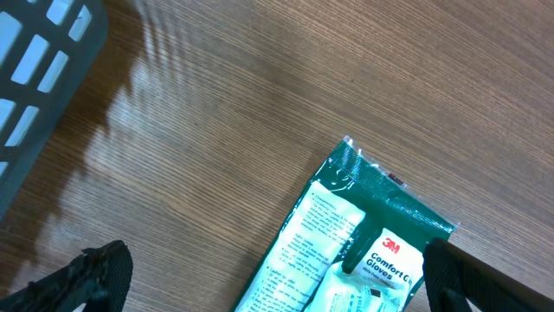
Q1. How far is the green pack beyond where the jaws currently end, along the gripper axis? No need to be exact.
A1. Looks like 115 mm.

Q2. how far sideways is the green pack from the tool tip
No need to be exact.
A2. About 68 mm to the right, I think.

